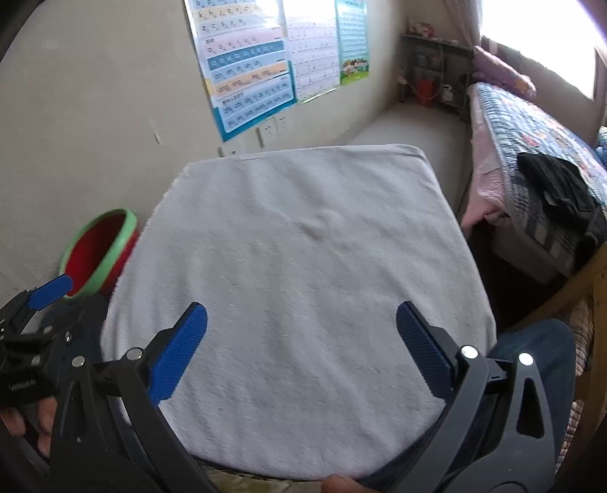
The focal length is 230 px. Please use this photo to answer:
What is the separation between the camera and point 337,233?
1.043ft

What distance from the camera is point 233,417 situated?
17.8 cm

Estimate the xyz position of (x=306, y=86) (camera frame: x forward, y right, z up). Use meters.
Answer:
(0.863, 0.021, 0.662)

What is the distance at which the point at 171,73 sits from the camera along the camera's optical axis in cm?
42.6

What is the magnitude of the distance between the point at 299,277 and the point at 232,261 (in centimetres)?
9.7

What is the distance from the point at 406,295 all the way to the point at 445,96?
232.8cm

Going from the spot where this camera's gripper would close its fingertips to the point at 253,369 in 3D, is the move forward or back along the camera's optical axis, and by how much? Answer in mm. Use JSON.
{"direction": "forward", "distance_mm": 84}

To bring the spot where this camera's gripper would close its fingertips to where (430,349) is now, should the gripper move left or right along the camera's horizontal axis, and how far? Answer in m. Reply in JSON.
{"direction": "right", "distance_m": 0.048}

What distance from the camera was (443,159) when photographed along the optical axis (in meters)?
1.184

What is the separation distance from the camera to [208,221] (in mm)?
366

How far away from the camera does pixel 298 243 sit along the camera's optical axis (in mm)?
315

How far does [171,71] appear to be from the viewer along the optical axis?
16.65 inches

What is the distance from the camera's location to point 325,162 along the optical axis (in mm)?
433

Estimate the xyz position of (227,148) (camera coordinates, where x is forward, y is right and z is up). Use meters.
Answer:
(0.713, -0.248, 0.300)

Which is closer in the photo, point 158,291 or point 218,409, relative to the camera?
point 218,409

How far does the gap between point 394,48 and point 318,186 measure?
6.479ft

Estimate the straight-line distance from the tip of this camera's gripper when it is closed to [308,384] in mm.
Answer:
129

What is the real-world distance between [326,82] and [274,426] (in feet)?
4.041

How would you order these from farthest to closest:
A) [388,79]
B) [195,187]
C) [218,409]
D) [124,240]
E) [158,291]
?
[388,79] > [195,187] > [124,240] > [158,291] > [218,409]

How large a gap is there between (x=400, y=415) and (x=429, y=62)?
101.52 inches

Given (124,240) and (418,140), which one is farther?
(418,140)

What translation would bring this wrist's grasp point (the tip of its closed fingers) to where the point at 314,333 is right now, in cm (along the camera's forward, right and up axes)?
(10.5, 1.3, -6.6)

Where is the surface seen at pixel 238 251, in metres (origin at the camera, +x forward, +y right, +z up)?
(0.317, -0.088, -0.019)

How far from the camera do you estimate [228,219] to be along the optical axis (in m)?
0.362

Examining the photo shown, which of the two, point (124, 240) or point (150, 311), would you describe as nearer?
point (150, 311)

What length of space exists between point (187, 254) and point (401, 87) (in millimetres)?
2299

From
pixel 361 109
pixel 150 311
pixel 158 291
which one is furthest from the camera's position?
pixel 361 109
